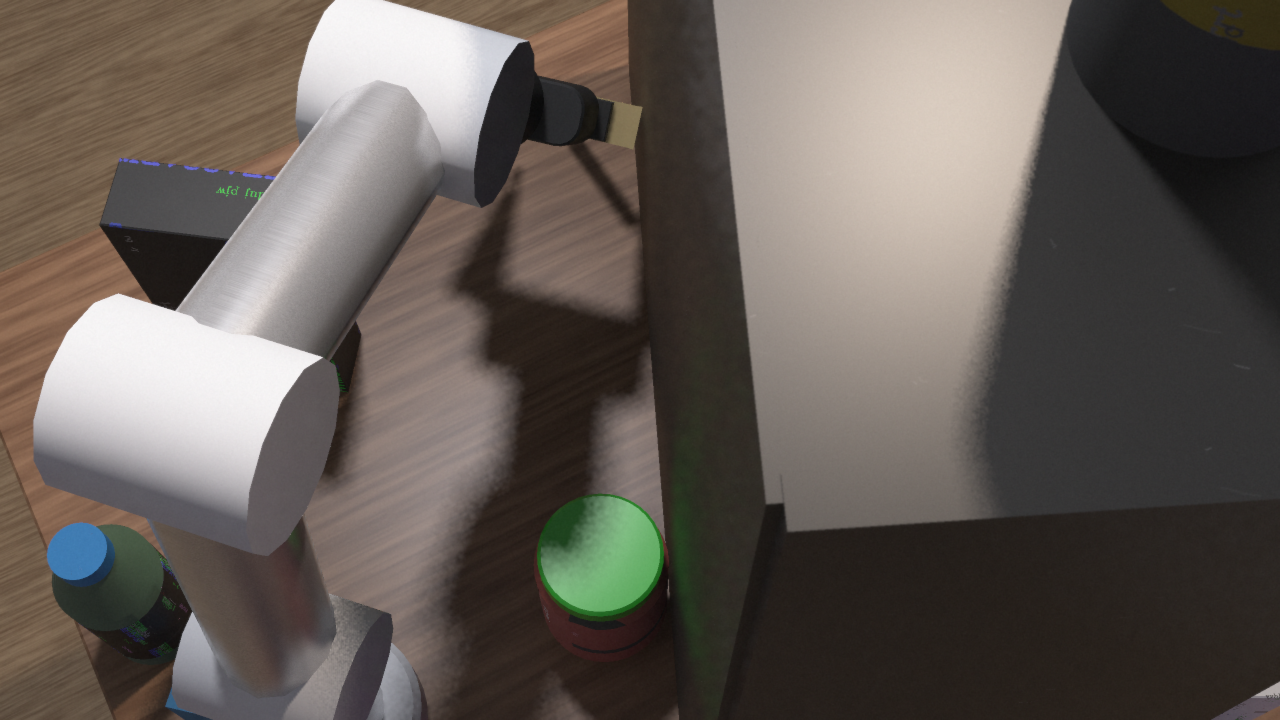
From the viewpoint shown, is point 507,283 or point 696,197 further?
point 507,283

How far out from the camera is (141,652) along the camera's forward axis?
2.876 feet

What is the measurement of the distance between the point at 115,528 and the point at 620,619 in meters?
0.272

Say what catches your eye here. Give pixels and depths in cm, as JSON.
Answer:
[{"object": "bottle", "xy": [119, 590], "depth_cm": 80.8}]

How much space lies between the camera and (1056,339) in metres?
0.319

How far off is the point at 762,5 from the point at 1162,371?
4.69 inches

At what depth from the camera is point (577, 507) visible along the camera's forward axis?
32.83 inches

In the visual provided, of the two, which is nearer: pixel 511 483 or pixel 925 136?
pixel 925 136

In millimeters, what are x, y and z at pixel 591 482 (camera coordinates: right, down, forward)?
(-29, 74, 949)

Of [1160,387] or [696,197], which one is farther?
[696,197]

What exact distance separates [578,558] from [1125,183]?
52.7 cm

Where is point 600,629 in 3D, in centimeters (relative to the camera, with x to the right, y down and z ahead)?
(-2.1, 14.3, 82.8)

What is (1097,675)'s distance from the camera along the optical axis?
459 mm

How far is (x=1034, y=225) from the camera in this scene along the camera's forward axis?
330 mm

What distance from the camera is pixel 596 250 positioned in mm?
1011

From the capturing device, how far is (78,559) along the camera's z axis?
0.786 metres

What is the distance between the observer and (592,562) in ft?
2.696

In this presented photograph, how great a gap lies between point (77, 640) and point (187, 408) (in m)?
1.404
